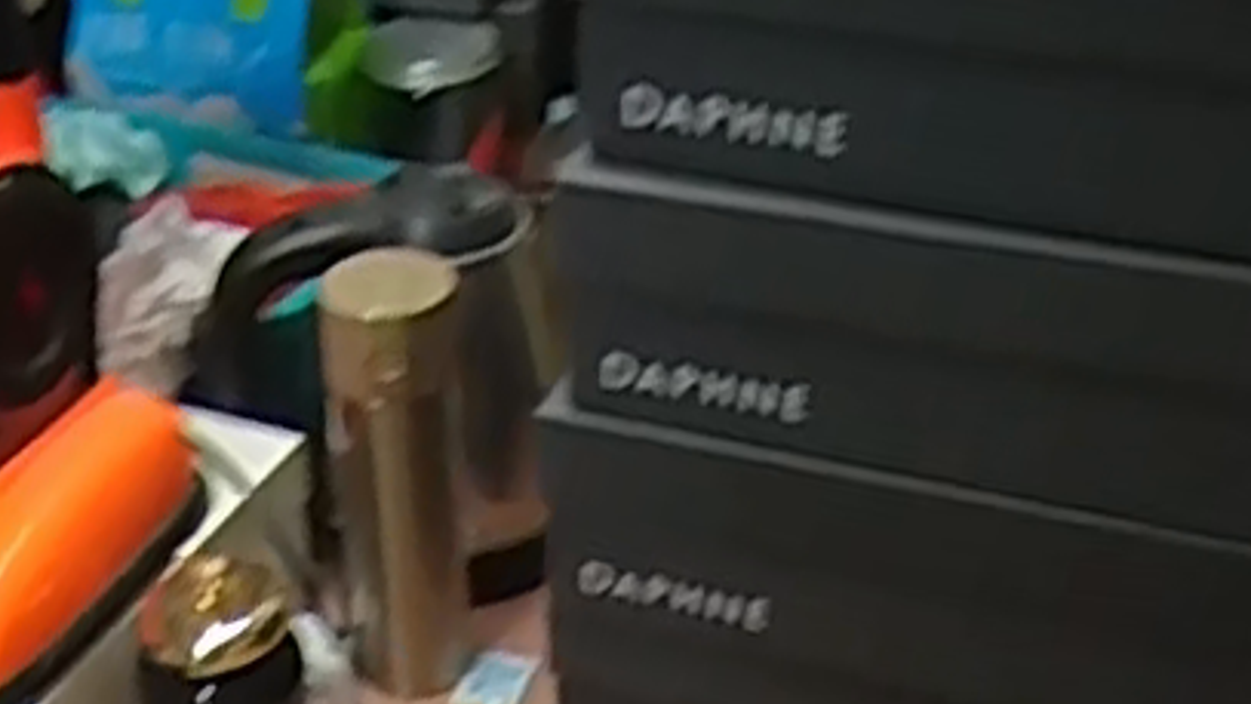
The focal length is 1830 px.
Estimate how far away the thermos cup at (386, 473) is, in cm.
94.7
